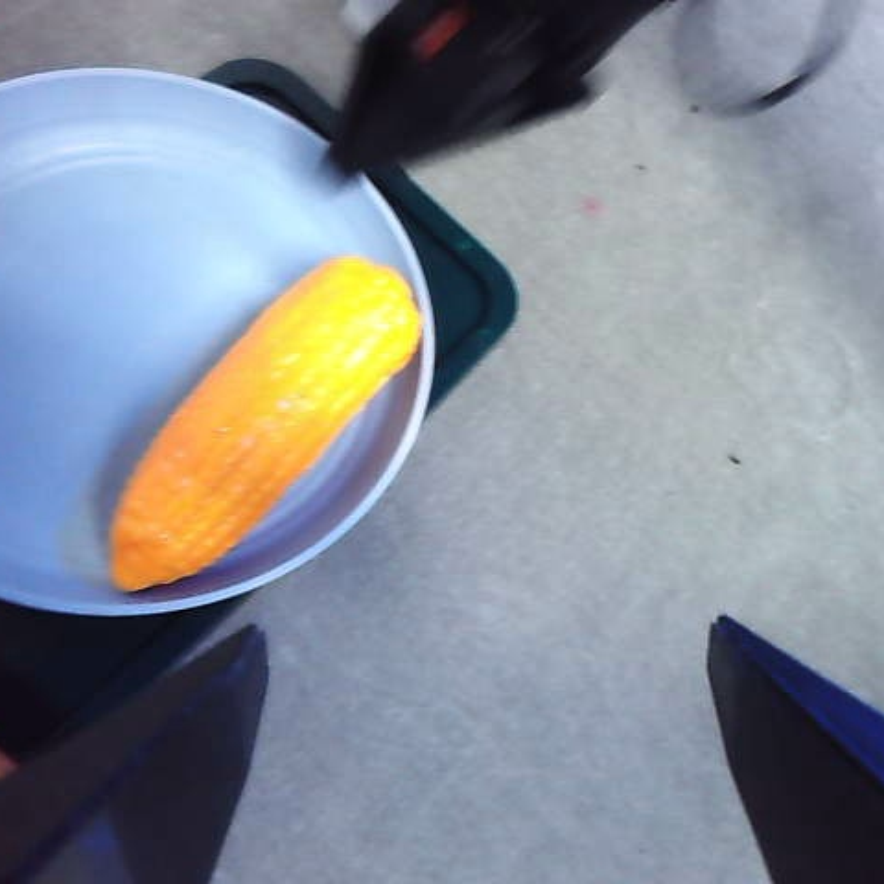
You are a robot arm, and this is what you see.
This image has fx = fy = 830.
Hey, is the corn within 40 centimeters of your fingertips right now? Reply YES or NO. YES
